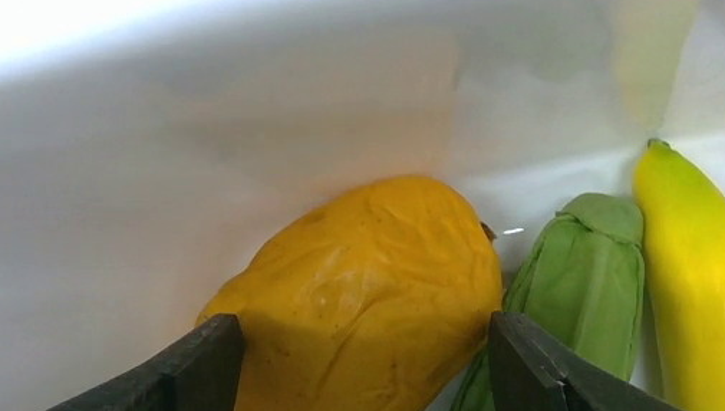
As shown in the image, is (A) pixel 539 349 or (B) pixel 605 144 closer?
(A) pixel 539 349

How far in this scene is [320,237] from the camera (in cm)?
15.0

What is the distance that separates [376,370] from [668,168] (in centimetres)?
9.7

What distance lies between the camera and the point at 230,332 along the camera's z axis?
13.4cm

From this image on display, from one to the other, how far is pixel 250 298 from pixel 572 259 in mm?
82

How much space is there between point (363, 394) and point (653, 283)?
0.085m

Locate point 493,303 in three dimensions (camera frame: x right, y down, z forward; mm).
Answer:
(33, 25, 153)

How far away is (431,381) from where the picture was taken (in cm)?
15.0

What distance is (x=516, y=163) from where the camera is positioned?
0.172 meters

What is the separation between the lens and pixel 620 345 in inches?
5.95

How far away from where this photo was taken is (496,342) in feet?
0.445

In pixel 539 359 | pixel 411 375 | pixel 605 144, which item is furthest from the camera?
pixel 605 144

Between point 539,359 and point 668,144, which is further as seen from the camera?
point 668,144

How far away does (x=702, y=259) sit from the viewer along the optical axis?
0.156 meters

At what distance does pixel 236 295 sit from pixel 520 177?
3.40 inches

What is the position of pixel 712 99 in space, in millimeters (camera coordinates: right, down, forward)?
(88, -27, 153)

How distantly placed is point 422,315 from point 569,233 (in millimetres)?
48

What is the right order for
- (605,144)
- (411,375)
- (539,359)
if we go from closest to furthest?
(539,359) < (411,375) < (605,144)

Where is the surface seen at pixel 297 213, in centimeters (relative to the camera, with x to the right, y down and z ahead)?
(-1.6, 0.2, 16.1)

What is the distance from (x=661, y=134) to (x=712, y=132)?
0.019 metres

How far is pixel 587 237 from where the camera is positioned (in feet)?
0.521

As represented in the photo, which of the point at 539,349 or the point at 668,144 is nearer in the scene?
the point at 539,349

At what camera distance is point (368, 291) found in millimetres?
143
